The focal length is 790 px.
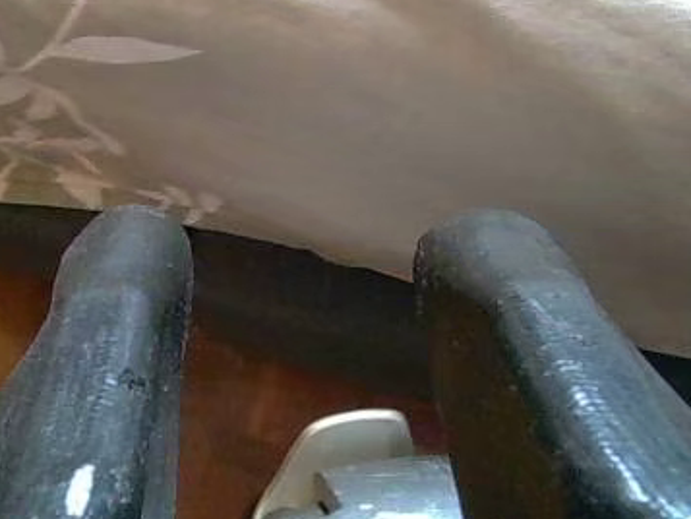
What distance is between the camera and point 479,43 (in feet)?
0.639

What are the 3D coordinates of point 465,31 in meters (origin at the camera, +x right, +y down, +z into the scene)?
(0.029, -0.056, 0.194)

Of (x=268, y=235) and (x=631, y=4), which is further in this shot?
(x=268, y=235)

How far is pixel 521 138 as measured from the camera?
8.34 inches

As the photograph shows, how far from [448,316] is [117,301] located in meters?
0.039

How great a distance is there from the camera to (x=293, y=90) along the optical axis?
0.691 ft

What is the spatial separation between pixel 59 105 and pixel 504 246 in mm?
190

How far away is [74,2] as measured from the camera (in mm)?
197

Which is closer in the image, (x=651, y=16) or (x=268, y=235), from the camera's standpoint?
(x=651, y=16)

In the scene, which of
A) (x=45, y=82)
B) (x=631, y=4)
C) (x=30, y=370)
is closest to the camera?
(x=30, y=370)

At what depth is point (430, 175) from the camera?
0.229 metres

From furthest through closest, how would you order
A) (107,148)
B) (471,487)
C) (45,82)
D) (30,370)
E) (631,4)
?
(107,148) > (45,82) > (631,4) > (471,487) > (30,370)

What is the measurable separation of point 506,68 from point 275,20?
0.194ft

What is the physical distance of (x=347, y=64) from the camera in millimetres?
202

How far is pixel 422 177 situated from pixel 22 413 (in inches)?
7.14

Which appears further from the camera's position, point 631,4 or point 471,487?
point 631,4

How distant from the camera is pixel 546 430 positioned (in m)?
0.066

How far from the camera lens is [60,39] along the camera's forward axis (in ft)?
0.673

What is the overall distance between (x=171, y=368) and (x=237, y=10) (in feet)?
0.470

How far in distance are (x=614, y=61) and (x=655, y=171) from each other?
3.4 cm

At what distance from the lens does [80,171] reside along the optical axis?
291 millimetres

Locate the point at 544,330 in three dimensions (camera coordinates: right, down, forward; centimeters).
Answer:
(1.7, 0.6, 7.2)

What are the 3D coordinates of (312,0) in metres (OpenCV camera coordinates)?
(-0.008, -0.065, 0.192)
